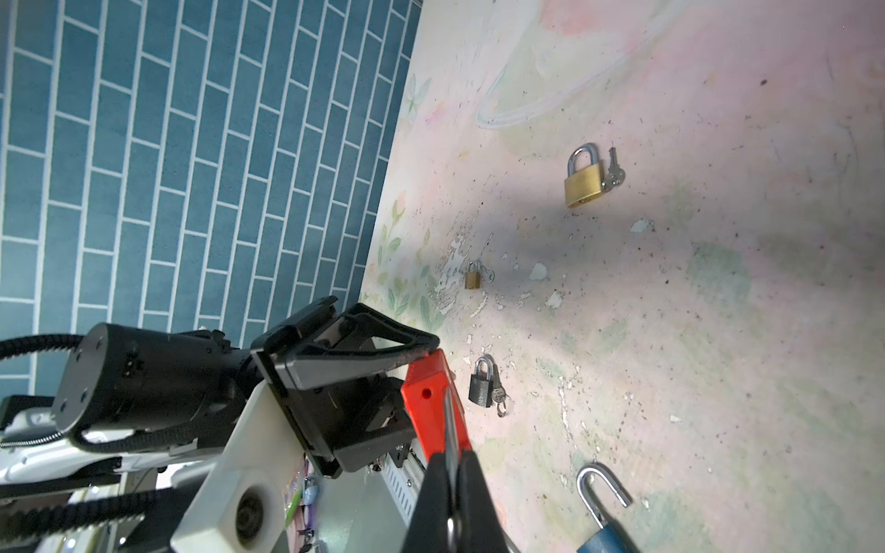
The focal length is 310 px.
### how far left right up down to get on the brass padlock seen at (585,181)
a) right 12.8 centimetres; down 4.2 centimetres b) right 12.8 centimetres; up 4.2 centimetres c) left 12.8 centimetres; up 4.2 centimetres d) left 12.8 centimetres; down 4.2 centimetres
b

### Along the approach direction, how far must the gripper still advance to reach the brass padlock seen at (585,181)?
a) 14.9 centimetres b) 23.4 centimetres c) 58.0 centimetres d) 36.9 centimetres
b

